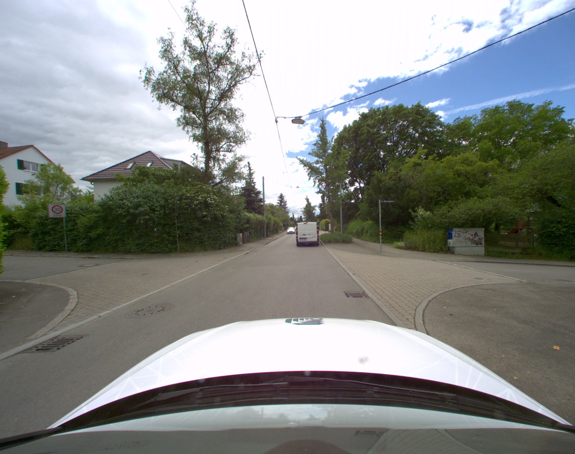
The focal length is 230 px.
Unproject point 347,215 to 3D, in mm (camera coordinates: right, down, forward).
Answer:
(9885, -1896, 37294)

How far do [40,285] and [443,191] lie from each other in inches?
1039

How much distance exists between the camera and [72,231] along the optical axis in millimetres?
15715

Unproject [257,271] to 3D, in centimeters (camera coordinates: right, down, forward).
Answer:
(-107, 160, 855)

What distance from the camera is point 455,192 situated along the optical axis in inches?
749

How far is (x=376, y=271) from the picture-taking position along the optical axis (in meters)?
8.26

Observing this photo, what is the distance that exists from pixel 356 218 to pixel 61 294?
33.4 meters

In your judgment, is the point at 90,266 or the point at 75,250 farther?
the point at 75,250

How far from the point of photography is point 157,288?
6826 mm

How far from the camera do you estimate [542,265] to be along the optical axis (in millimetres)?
11293

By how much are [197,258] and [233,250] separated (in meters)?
3.85

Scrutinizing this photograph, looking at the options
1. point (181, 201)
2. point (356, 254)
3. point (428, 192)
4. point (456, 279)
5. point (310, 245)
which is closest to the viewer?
point (456, 279)

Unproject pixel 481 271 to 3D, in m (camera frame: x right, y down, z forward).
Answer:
(7.50, 1.72, 8.54)

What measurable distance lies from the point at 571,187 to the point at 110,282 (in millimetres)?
22502

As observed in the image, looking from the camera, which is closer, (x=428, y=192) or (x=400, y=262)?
(x=400, y=262)

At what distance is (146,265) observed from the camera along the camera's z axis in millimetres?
11225

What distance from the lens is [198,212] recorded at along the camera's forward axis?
15791 mm

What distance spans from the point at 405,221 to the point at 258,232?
1829 cm

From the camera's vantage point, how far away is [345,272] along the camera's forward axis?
26.0 feet

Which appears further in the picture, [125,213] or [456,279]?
[125,213]

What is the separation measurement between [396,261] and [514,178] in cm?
1277

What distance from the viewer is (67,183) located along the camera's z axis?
84.1ft

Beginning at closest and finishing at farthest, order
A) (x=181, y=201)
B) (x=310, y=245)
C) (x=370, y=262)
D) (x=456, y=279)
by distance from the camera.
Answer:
(x=456, y=279), (x=370, y=262), (x=181, y=201), (x=310, y=245)
